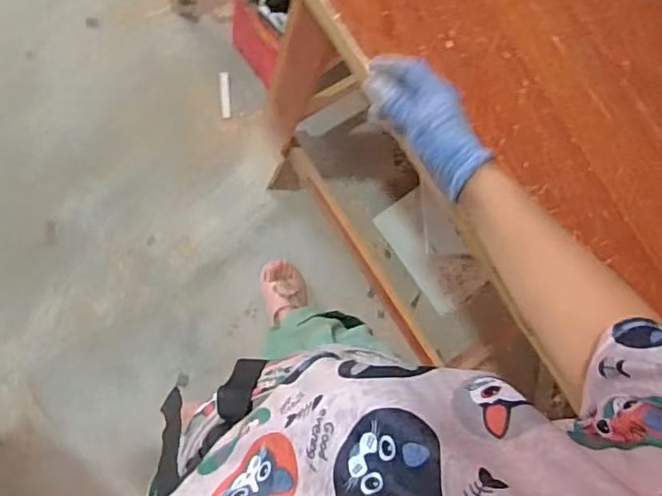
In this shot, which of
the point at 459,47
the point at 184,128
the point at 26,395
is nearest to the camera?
the point at 459,47

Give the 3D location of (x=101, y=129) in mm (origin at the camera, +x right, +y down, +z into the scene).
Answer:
(-516, -267, 1279)

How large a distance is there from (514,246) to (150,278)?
96.9 centimetres

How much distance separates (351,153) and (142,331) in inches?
23.88

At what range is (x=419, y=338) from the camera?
1.14 meters

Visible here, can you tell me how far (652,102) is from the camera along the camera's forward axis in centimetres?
63.1

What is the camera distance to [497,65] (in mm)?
620

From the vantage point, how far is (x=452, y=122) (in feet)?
1.48

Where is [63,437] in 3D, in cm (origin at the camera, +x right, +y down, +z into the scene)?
(-55.8, 39.5, 118.8)

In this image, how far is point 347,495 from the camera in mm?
275

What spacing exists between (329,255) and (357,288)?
0.332 ft

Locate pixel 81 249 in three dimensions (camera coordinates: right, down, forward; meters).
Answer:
(-0.539, 0.003, 1.229)

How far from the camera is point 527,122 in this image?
618 millimetres

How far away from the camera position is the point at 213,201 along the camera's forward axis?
50.90 inches

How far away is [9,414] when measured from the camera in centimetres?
117.9

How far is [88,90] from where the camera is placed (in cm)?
127.1

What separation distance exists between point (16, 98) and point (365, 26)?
96.3 centimetres

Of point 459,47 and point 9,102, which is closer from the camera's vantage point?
point 459,47

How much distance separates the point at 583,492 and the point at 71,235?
1209mm

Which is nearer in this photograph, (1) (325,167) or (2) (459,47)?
(2) (459,47)

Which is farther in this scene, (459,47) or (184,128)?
(184,128)

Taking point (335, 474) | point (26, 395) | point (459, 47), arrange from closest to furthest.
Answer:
1. point (335, 474)
2. point (459, 47)
3. point (26, 395)

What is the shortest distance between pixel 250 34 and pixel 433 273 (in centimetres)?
67.5
